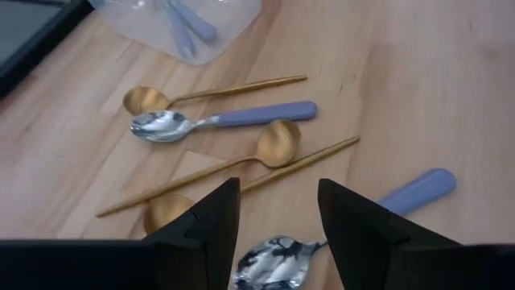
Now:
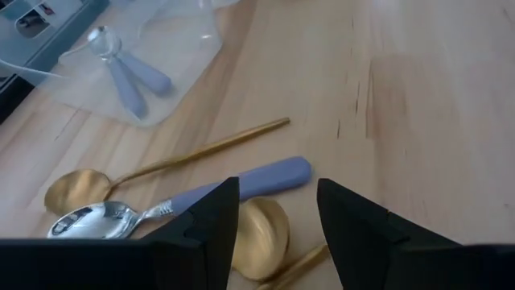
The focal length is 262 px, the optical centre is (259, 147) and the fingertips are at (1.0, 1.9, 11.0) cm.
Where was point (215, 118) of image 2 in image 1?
[251, 67]
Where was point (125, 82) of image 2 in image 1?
[178, 25]
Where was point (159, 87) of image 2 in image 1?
[207, 35]
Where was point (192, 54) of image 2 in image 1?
[236, 13]
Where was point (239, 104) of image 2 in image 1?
[271, 59]
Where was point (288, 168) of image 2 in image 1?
[302, 107]
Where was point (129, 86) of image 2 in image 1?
[182, 30]
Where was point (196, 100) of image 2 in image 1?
[237, 50]
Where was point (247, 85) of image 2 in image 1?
[278, 46]
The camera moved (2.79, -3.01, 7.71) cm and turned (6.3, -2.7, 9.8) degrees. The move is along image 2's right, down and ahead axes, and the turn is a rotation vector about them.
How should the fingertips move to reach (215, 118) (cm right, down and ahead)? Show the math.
In image 1: (251, 67)
Lens distortion: small
With the camera's turn undone = (251, 67) rotated by (-6.3, 2.7, -9.8) degrees = (253, 99)
Shift in x = 253 - 215 = 38 px
Pixels from centre = 253 - 259 = -6 px
Depth = (focal length · move right - pixels from centre · move ahead) / shift = (262 · 2.79 - (-6) · 7.71) / 38 = (730.98 - (-46.26)) / 38 = 777.24 / 38 = 20.5 cm
Right of the camera = (x - centre x) · depth / focal length = (215 - 259) · 20.5 / 262 = -3.4 cm
Down from the camera = (y - centre y) · depth / focal length = (118 - 147) · 20.5 / 262 = -2.3 cm
Offset = (right, down, depth) - fingertips = (-3.4, -2.3, 20.5) - (1.0, 1.9, 11.0) = (-4.4, -4.2, 9.5) cm
Between the fingers? no
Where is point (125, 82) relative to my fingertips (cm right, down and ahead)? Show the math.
In image 1: (178, 25)
Lens distortion: small
With the camera's turn undone = (178, 25) rotated by (-6.3, 2.7, -9.8) degrees = (178, 73)
Shift in x = 178 - 125 = 53 px
Pixels from centre = 178 - 259 = -81 px
Depth = (focal length · move right - pixels from centre · move ahead) / shift = (262 · 2.79 - (-81) · 7.71) / 53 = (730.98 - (-624.51)) / 53 = 1355.49 / 53 = 25.6 cm
Right of the camera ≈ -13.2 cm
Down from the camera ≈ -6.4 cm
Offset = (right, down, depth) - fingertips = (-13.2, -6.4, 25.6) - (1.0, 1.9, 11.0) = (-14.2, -8.3, 14.6) cm
Between the fingers? no
